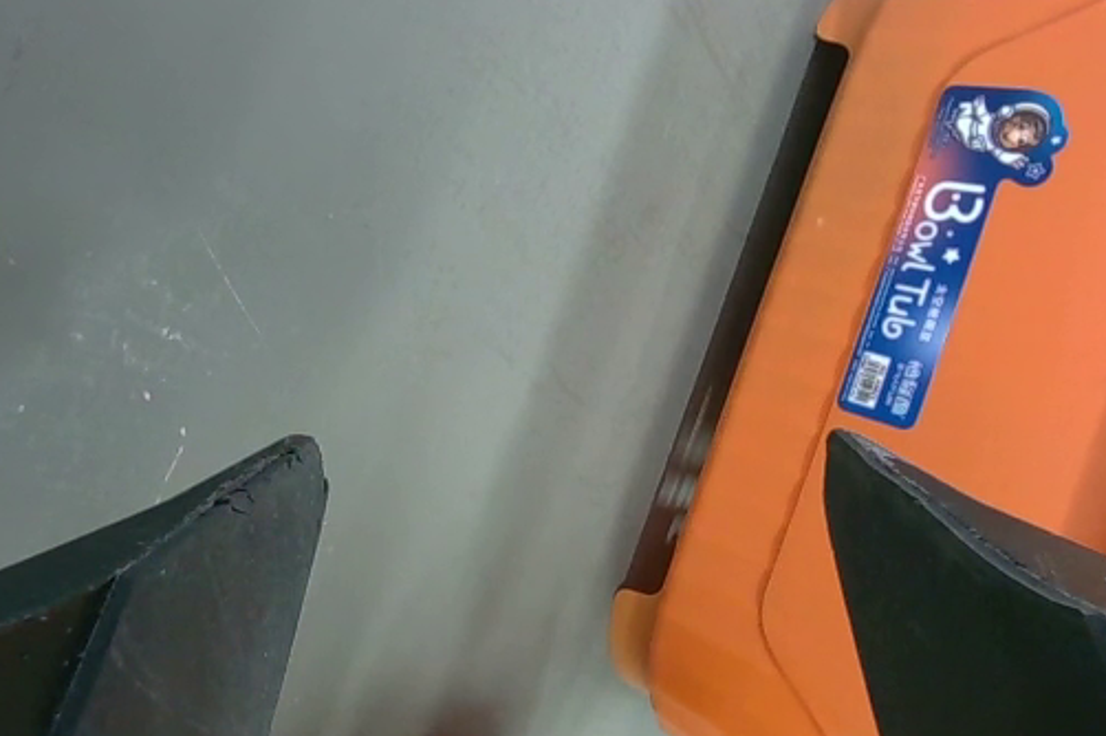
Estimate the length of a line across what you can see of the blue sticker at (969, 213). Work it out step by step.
Real size ≈ 11.9 cm
Edges: (895, 426), (1014, 89)
Size in pixels = √((1014 − 895)² + (426 − 89)²) = 357 px
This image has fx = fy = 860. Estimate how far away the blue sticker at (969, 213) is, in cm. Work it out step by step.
Depth = focal length × real size / size in pixels = 860 × 11.9 / 357 = 28.7 cm
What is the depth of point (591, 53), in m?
0.254
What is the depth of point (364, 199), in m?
0.207
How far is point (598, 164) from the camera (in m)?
0.270
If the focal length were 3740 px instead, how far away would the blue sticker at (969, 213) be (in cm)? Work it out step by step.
Depth = focal length × real size / size in pixels = 3740 × 11.9 / 357 = 124.7 cm
